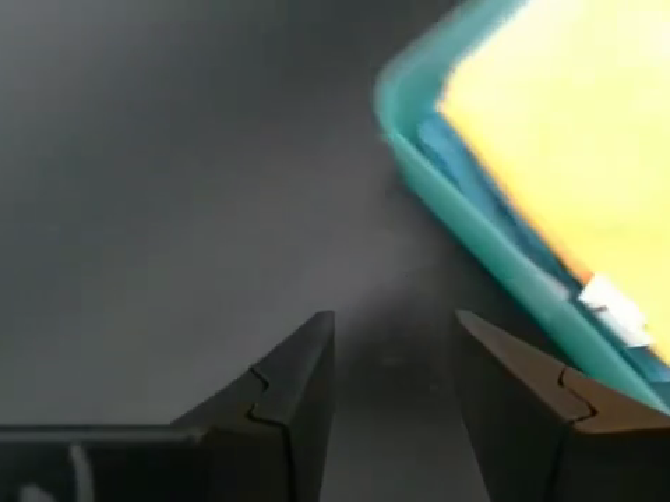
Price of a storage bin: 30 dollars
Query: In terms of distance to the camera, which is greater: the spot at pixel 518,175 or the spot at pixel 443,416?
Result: spot at pixel 443,416
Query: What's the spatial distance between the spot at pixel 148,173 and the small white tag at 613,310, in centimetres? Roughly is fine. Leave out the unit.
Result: 21
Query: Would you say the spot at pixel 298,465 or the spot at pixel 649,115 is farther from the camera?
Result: spot at pixel 649,115
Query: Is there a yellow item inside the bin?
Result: Yes, there is a yellow item inside the bin.
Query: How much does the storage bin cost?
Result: The storage bin costs 30 dollars.
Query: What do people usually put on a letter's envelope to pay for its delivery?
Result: A postage stamp
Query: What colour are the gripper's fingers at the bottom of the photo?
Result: The gripper's fingers are black.
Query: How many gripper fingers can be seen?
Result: Two fingers
